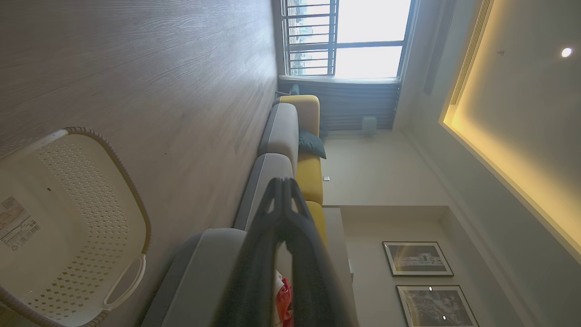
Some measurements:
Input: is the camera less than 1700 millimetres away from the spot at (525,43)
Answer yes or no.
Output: no
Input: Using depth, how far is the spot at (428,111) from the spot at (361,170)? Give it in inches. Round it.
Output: 66 inches
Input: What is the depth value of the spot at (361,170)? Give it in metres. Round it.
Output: 3.24 metres
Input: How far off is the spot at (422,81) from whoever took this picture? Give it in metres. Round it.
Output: 3.84 metres
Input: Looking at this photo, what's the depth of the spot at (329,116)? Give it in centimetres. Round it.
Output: 402 centimetres
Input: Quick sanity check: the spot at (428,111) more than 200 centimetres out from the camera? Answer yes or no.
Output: yes
